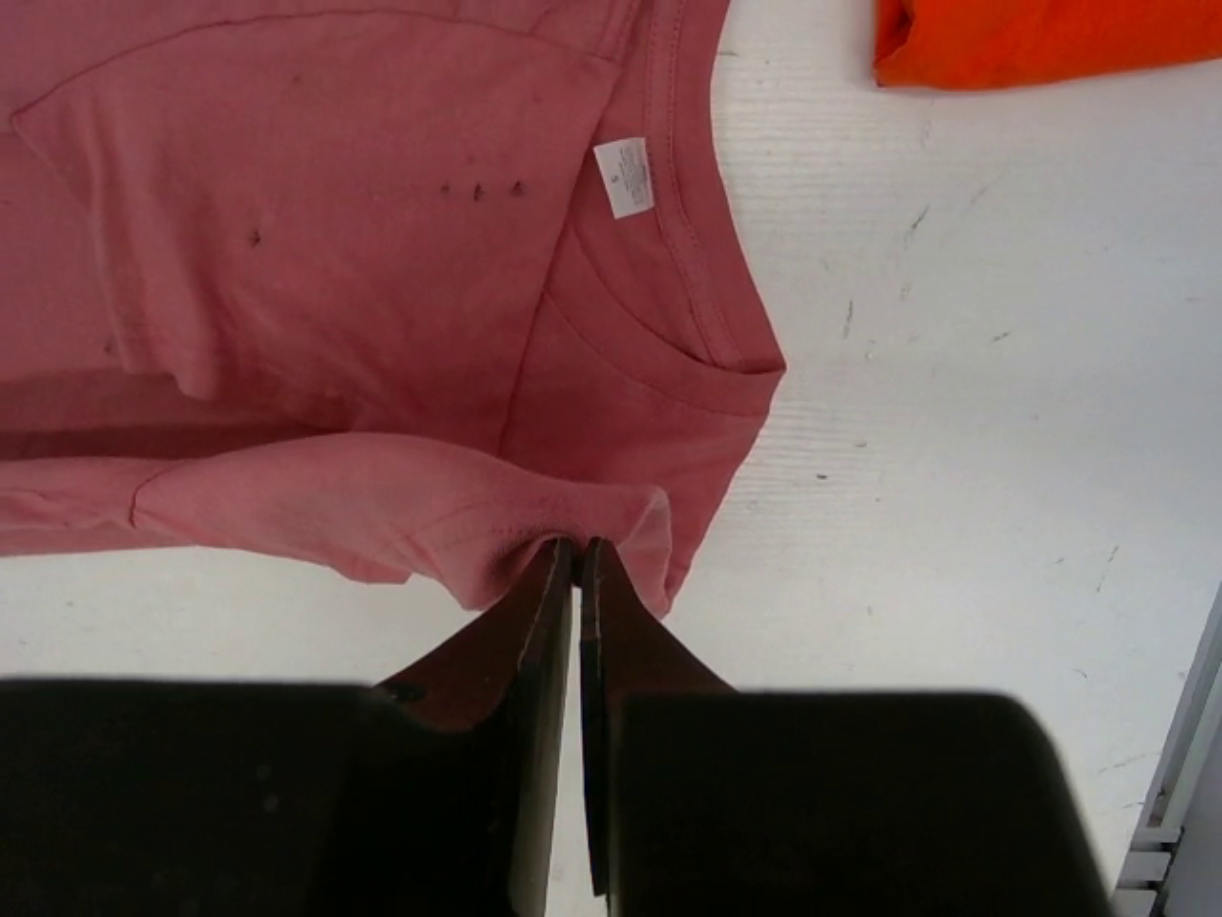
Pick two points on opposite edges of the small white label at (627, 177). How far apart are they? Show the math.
Physical size ~ 2.6 cm
Edge pixels: (618, 142), (636, 213)
Size in pixels = sqrt((636 - 618)**2 + (213 - 142)**2) = 73 px
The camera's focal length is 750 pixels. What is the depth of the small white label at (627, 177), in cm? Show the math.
Distance from the camera = focal length * physical size / size in pixels = 750 * 2.6 / 73 = 26.7 cm
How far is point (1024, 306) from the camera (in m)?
0.300
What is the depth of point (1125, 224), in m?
0.288
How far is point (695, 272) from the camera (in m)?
0.291
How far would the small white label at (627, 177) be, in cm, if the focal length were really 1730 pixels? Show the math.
Distance from the camera = focal length * physical size / size in pixels = 1730 * 2.6 / 73 = 61.6 cm
